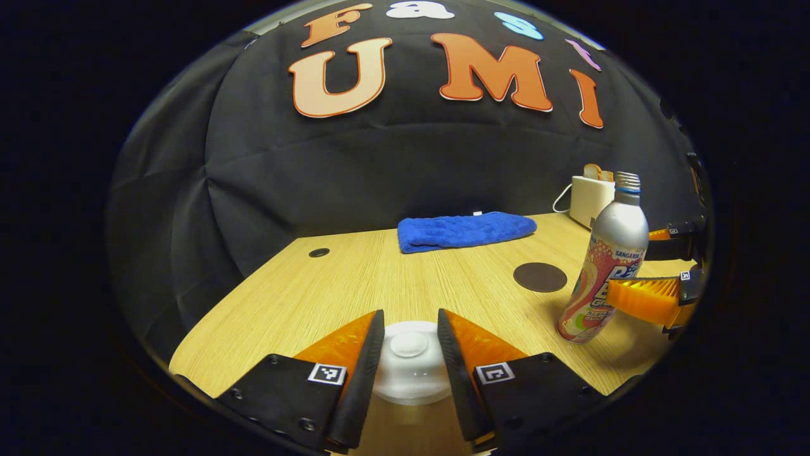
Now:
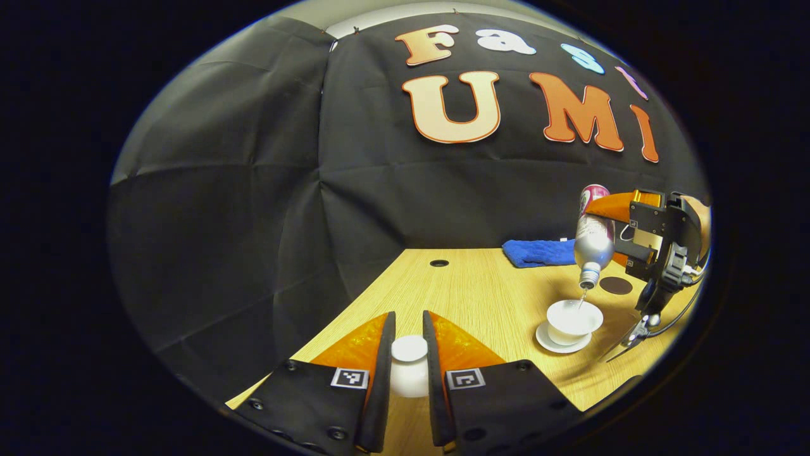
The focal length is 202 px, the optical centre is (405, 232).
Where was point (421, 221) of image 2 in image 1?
[302, 207]
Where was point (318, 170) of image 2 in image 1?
[204, 167]
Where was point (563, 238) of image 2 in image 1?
[476, 212]
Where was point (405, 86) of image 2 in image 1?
[291, 67]
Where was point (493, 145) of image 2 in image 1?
[376, 112]
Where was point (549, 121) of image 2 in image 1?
[448, 79]
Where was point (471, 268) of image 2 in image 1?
[349, 257]
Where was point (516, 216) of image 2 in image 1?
[409, 191]
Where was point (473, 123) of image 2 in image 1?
[353, 92]
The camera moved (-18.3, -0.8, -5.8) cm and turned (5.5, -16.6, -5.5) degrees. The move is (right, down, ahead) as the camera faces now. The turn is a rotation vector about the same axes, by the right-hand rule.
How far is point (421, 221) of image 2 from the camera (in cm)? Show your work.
Match in image 1: (302, 207)
Lens distortion: too large to triangulate
Estimated depth ≈ 66.7 cm
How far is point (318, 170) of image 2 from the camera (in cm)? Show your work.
Match in image 1: (204, 167)
Lens distortion: too large to triangulate
Estimated depth ≈ 61.8 cm
